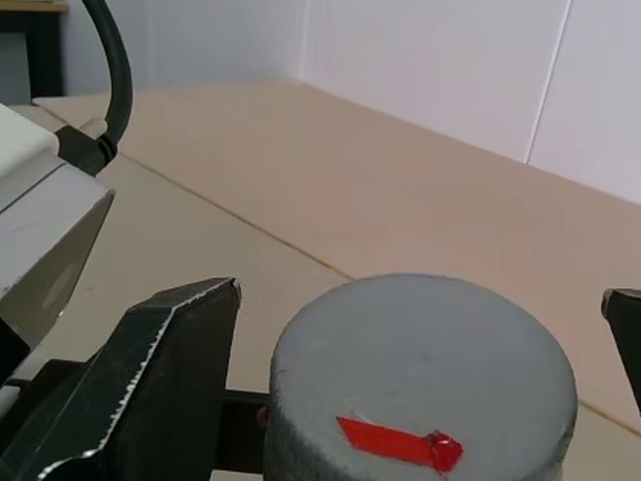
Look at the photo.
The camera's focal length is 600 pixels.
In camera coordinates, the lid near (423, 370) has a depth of 8 cm.
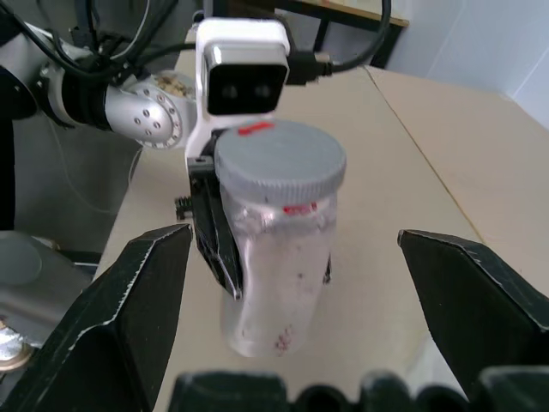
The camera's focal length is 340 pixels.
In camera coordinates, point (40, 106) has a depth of 28 cm.
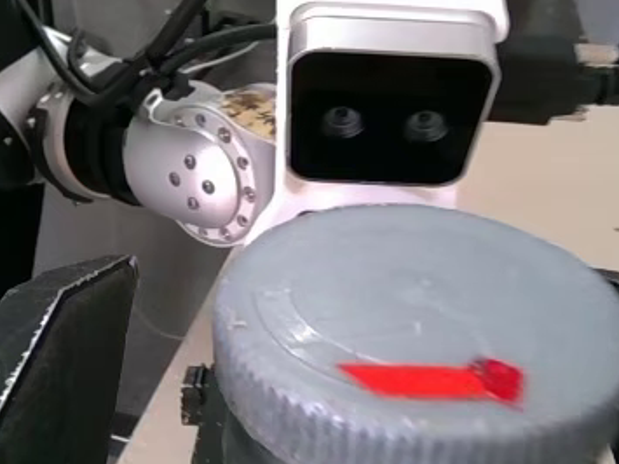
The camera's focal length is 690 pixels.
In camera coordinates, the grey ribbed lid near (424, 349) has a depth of 7 cm.
